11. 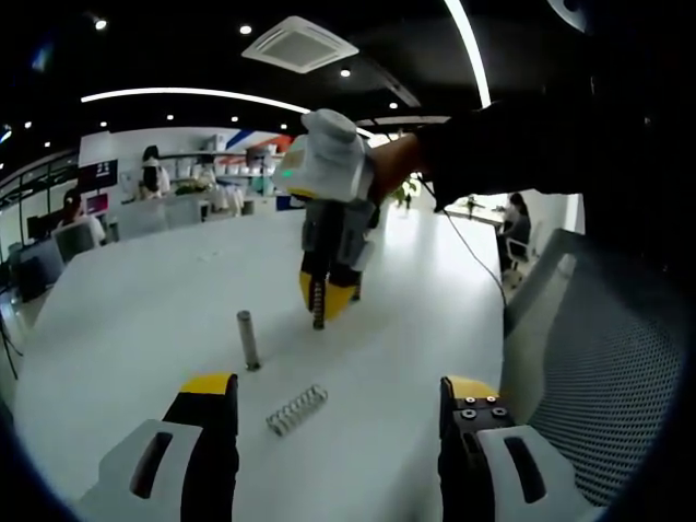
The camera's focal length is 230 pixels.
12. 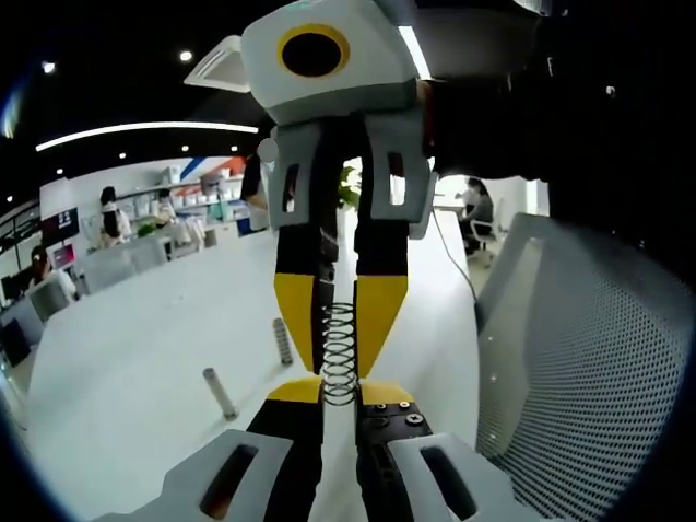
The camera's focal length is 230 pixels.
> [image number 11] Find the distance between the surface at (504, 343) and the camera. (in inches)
10.1 inches
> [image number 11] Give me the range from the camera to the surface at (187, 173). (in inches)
138.1 inches
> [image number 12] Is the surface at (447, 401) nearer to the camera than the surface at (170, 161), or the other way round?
The surface at (447, 401)
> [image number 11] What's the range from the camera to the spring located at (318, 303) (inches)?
10.1 inches
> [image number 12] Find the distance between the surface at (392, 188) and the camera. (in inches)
3.8 inches
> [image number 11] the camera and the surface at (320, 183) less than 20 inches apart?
Yes
